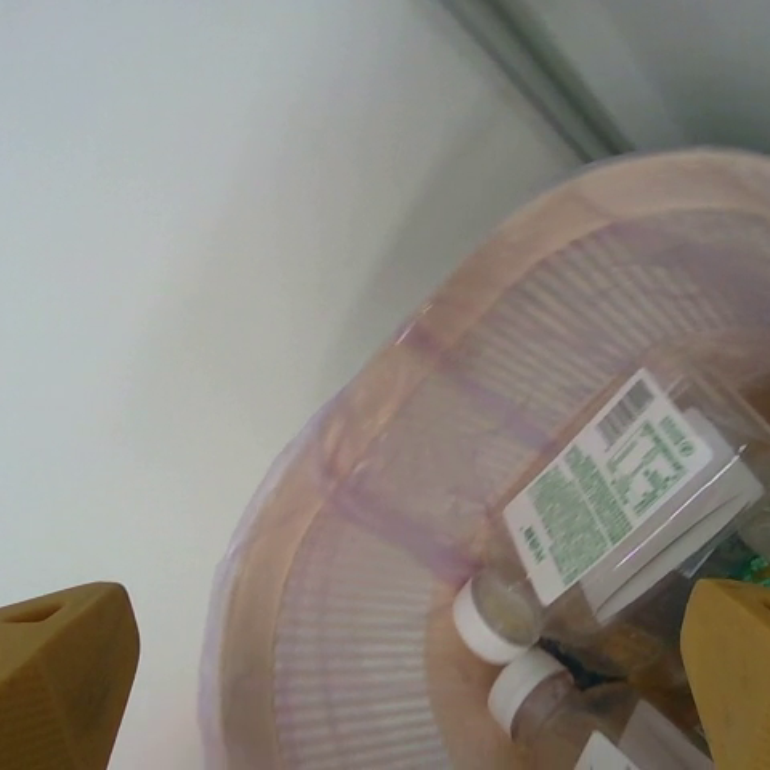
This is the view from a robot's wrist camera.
The pale pink bin at (421, 530) is located 18 centimetres from the end effector's fingertips.
